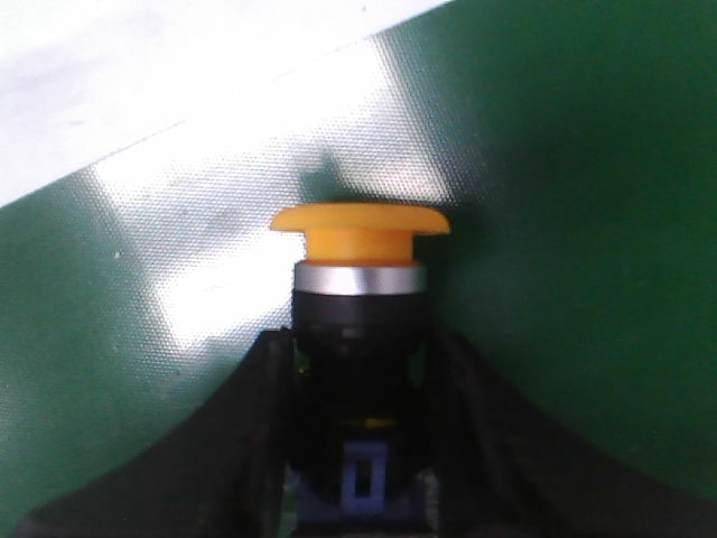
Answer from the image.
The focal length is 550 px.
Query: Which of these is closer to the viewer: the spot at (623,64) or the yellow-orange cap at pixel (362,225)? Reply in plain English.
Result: The yellow-orange cap at pixel (362,225), I think.
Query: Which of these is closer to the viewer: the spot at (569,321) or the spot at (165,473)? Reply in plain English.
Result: The spot at (165,473), I think.
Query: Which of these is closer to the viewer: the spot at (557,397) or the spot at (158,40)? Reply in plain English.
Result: The spot at (557,397), I think.
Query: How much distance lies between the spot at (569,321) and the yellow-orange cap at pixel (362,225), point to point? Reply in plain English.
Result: It comes to 0.07 m.
